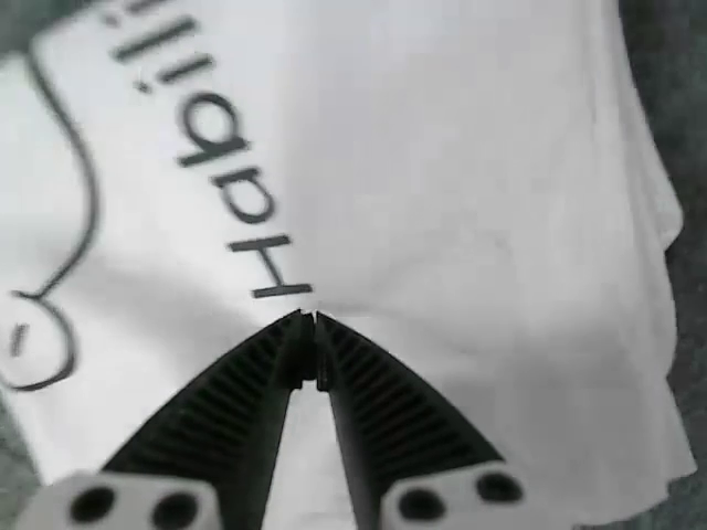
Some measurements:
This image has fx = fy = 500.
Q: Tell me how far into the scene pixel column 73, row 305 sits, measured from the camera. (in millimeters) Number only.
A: 159
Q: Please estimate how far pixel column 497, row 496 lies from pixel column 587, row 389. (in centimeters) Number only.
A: 9.1
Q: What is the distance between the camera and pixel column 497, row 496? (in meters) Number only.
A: 0.077
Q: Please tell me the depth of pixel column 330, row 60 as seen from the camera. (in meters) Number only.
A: 0.130
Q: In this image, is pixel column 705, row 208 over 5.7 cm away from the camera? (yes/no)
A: Yes.
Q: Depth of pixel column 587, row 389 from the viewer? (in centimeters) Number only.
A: 15.4
